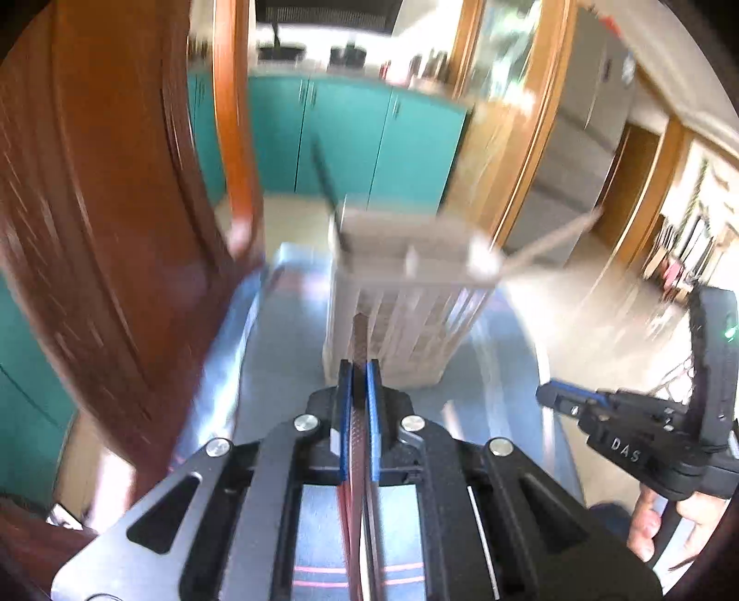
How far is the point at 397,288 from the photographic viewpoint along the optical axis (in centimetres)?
20.4

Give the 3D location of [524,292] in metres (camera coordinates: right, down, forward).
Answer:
(0.928, -0.034, 1.388)

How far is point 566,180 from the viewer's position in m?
1.29

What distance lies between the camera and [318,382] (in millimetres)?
283

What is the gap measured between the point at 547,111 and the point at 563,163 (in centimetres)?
77.4

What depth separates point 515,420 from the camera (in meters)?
0.27

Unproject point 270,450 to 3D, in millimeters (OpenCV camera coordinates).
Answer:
(-23, 40, 64)

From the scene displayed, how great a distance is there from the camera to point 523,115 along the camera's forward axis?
0.81m

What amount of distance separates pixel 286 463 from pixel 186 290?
17.9 cm

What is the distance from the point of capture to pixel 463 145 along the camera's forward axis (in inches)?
53.28

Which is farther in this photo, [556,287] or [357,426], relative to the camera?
[556,287]

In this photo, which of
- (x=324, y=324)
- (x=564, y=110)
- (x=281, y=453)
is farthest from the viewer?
(x=564, y=110)

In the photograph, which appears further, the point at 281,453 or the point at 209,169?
the point at 209,169

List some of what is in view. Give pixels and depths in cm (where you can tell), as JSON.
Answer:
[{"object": "dark stick", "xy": [325, 178]}, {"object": "white slotted utensil basket", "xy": [396, 319], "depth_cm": 22.7}, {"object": "dark brown chopstick", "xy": [360, 332], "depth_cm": 14.5}]

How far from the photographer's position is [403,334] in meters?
0.24

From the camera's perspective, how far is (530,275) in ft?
5.15

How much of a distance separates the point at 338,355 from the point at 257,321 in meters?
0.12

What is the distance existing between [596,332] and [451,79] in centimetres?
187.4
